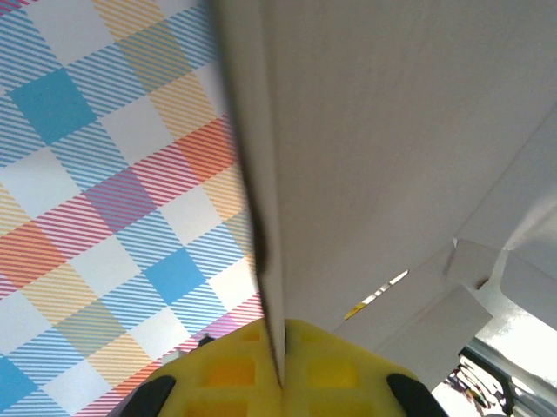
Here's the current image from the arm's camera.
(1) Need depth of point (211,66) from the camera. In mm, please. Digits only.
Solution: 588
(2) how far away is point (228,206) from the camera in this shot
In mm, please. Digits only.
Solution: 654
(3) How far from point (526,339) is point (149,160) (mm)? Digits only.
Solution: 564
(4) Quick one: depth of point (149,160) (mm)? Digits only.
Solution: 588
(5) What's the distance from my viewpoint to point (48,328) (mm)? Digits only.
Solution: 594
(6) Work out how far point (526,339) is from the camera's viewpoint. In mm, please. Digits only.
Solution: 313
